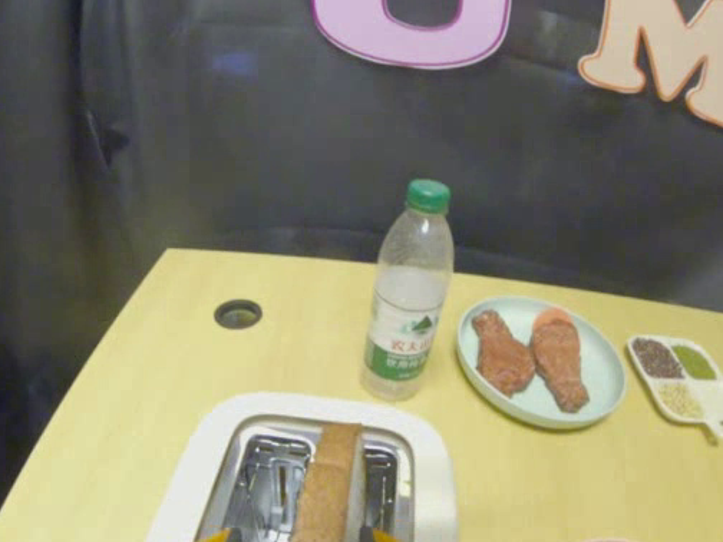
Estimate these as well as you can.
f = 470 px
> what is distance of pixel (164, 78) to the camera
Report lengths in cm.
around 61.1 cm
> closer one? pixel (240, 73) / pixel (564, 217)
pixel (240, 73)
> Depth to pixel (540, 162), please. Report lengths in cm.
around 69.8 cm
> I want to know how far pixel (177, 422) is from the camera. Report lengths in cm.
around 38.2 cm
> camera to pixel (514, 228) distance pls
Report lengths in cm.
around 75.7 cm
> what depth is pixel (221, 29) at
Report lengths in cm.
around 59.3 cm
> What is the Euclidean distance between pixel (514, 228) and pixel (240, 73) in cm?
around 51.1 cm
